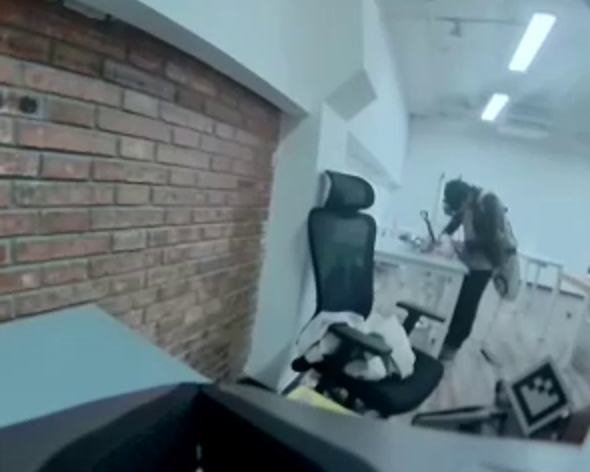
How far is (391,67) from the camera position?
3.281 meters

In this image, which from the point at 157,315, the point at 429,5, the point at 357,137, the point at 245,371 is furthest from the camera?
the point at 429,5

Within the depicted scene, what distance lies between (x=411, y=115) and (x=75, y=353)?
5767 mm

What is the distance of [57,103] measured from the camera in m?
0.435

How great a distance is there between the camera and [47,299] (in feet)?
1.574

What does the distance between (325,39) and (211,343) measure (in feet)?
4.476

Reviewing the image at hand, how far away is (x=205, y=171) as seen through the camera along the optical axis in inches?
35.79

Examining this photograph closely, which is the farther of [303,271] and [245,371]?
[245,371]

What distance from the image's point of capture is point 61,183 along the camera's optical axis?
477mm

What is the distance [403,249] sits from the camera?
101.78 inches

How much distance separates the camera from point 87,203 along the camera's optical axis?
0.542 m

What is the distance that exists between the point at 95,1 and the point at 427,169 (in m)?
5.423

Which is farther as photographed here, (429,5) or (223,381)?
(429,5)

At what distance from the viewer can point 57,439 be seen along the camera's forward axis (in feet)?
0.165

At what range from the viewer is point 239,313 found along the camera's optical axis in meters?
1.293

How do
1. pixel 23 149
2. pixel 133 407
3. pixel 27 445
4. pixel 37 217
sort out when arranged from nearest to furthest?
1. pixel 27 445
2. pixel 133 407
3. pixel 23 149
4. pixel 37 217

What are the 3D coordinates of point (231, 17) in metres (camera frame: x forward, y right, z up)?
(0.688, -0.132, 0.579)

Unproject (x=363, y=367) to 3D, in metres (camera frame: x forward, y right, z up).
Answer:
(1.055, 0.255, -0.453)

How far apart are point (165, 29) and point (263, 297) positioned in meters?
1.171

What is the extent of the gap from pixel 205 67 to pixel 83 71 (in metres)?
0.420

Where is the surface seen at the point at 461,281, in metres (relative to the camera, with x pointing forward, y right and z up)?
(2.045, 1.125, -0.291)

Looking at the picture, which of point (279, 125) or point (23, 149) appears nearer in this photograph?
point (23, 149)

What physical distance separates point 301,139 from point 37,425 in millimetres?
1344
